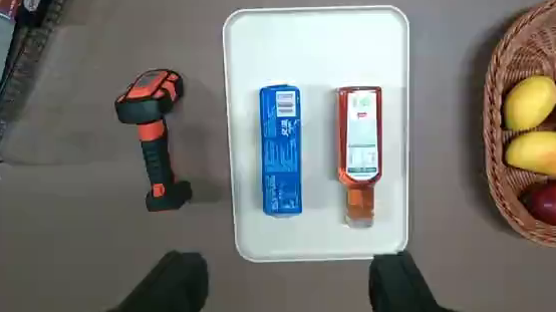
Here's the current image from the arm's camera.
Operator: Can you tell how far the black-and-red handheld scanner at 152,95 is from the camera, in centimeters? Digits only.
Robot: 49.1
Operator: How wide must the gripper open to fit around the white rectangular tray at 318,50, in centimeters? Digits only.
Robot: 26.5
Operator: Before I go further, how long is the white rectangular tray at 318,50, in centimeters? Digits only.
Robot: 37.7
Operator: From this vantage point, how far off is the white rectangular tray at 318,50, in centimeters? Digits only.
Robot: 55.9
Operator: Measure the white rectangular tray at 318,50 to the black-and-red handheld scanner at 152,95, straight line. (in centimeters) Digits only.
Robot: 23.4
